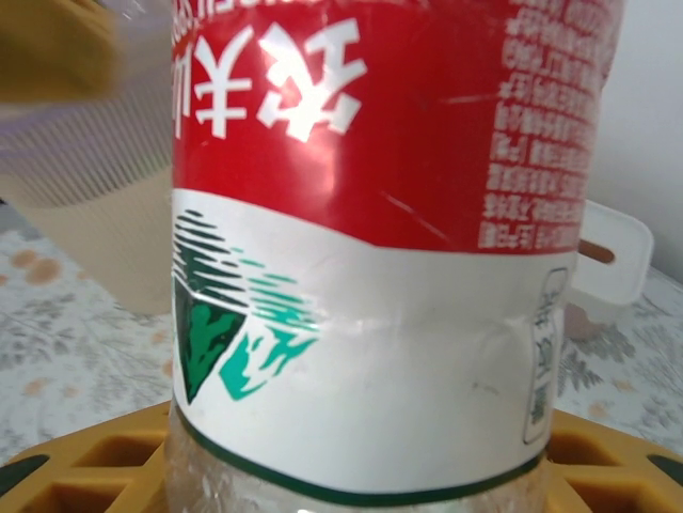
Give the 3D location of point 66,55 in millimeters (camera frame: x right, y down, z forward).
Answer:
(-88, -64, 133)

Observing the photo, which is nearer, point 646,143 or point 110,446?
point 110,446

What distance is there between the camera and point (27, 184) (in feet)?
0.989

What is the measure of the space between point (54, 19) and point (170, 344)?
39.4 centimetres

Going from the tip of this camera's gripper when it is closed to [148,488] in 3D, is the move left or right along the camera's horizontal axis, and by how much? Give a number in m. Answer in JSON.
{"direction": "left", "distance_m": 0.027}

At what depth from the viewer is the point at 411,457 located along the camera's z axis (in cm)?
4.9

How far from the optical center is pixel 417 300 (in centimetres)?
5.1

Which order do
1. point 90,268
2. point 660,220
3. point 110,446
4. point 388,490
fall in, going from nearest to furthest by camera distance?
point 388,490, point 110,446, point 90,268, point 660,220

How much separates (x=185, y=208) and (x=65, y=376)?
1.630 ft

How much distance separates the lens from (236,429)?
0.052 m

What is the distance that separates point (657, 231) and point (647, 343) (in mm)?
158

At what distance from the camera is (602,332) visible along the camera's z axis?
1.527 feet

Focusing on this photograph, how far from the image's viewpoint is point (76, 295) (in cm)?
51.0

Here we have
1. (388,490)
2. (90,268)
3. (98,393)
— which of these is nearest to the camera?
(388,490)

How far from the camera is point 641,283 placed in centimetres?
39.9

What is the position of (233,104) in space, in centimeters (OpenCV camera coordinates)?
(-1.4, -1.9, 5.2)

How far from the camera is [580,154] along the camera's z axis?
2.43 inches

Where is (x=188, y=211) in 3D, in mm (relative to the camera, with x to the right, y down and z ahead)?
(-21, -6, 58)

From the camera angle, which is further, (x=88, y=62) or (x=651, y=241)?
(x=651, y=241)

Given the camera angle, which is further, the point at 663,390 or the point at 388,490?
the point at 663,390

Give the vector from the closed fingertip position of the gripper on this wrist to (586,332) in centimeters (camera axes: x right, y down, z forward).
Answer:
(25.6, 4.7, 34.6)

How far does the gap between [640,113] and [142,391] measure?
625mm

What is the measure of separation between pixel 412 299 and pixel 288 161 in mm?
22

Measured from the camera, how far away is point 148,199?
14.09 inches

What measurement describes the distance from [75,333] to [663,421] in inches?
24.78

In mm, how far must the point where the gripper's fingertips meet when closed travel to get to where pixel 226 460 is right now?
45

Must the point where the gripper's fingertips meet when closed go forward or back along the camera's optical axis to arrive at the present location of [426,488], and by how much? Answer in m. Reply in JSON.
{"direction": "back", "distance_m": 0.044}
